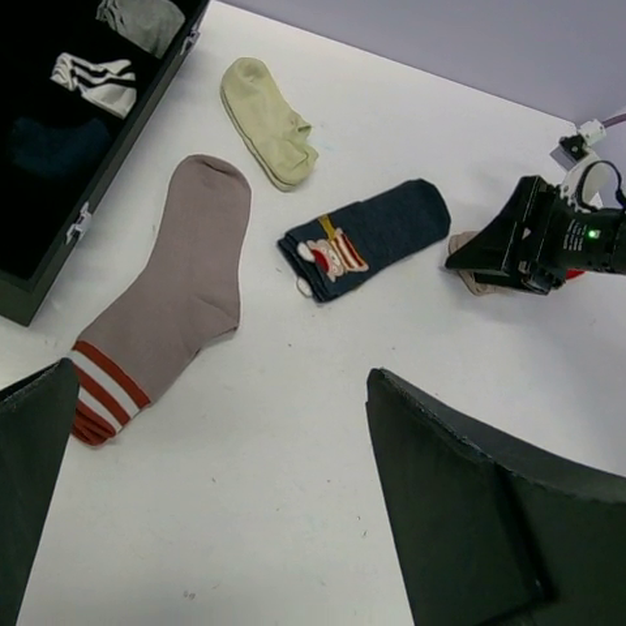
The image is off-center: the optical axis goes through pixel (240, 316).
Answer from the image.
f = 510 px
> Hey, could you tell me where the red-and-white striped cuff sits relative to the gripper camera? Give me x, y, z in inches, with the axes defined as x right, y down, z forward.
-3.9, 2.1, 15.5
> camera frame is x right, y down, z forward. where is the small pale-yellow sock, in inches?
1.2, -9.1, 21.8
